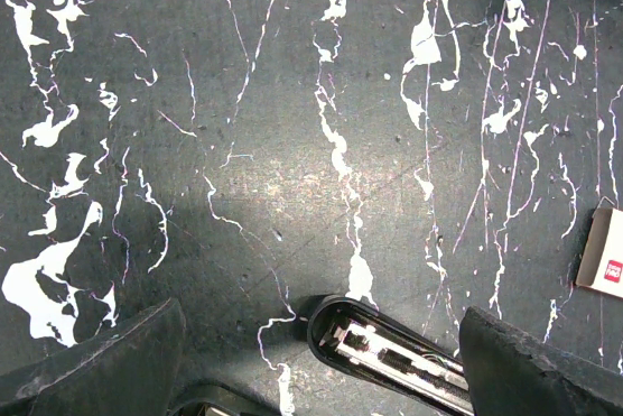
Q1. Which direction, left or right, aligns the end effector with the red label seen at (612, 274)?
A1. right

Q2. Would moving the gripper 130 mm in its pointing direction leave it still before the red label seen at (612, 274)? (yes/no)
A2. no

